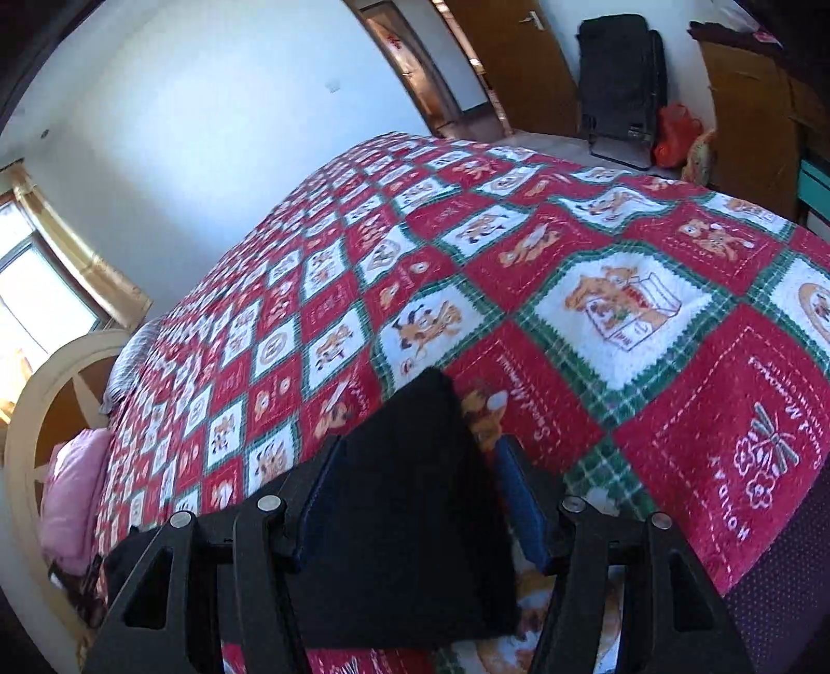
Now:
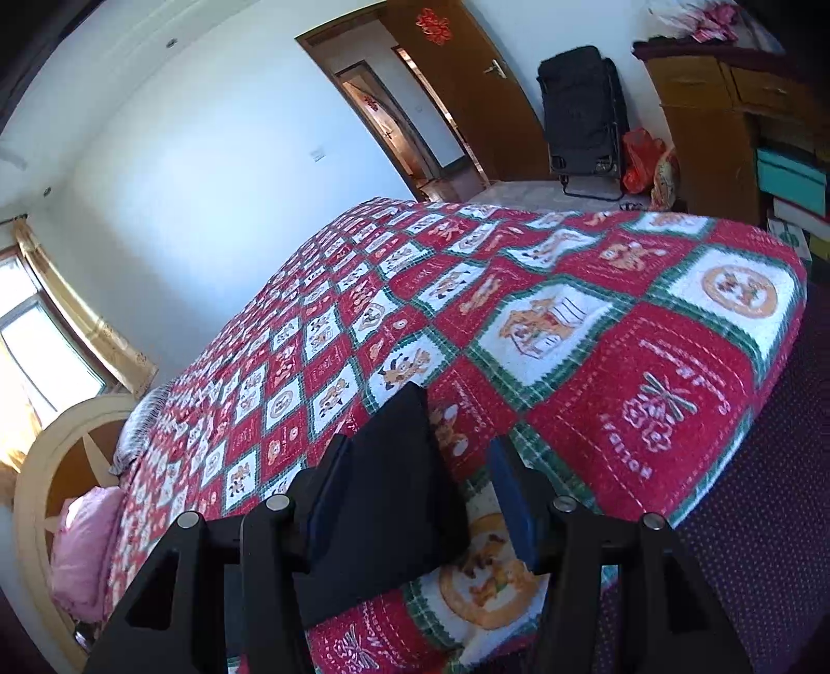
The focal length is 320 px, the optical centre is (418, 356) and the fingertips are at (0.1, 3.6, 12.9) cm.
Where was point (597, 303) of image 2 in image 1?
[692, 291]
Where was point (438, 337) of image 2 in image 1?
[471, 291]
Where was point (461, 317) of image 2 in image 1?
[503, 270]
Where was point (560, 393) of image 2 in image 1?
[657, 409]
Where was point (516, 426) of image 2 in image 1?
[600, 448]
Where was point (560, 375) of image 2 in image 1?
[654, 380]
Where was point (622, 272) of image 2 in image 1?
[712, 257]
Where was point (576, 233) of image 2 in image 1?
[639, 194]
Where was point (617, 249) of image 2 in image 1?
[699, 226]
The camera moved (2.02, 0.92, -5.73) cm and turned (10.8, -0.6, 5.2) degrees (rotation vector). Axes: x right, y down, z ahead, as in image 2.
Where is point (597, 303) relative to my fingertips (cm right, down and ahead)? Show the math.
Match in image 1: (692, 291)
Lens distortion: too large to triangulate
Estimated depth ~ 16.6 cm
Right of the camera ~ 10.6 cm
Down from the camera ~ -3.2 cm
From the fingertips = (right, down, depth) - fingertips = (10.6, -3.2, 16.6) - (0.1, 3.6, 12.9) = (10.5, -6.8, 3.7) cm
Would closing now pinch that exact spot? no
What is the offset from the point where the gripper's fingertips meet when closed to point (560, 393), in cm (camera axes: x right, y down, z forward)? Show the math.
Match in image 1: (657, 409)
Lens distortion: too large to triangulate
Estimated depth ~ 14.0 cm
Right of the camera ~ 6.7 cm
Down from the camera ~ 1.8 cm
From the fingertips = (right, down, depth) - fingertips = (6.7, 1.8, 14.0) - (0.1, 3.6, 12.9) = (6.6, -1.8, 1.1) cm
Would closing now pinch that exact spot? no
